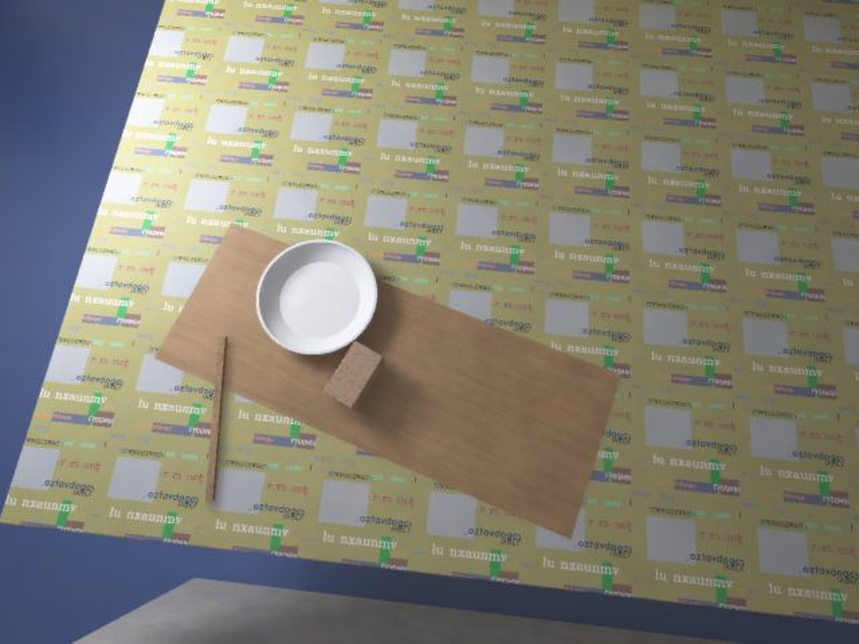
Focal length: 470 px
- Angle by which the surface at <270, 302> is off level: 36 deg
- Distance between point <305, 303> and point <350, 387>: 0.170 m
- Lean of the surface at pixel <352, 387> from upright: 89 deg
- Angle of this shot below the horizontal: 75 deg
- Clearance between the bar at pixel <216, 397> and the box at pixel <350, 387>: 0.165 m
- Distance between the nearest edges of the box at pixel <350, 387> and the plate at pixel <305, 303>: 0.007 m
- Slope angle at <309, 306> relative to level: 0 deg
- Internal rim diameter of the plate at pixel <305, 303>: 0.184 m
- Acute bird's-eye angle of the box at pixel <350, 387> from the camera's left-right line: 60 deg
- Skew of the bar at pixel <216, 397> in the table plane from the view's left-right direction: 88 deg
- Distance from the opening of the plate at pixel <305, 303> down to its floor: 0.023 m
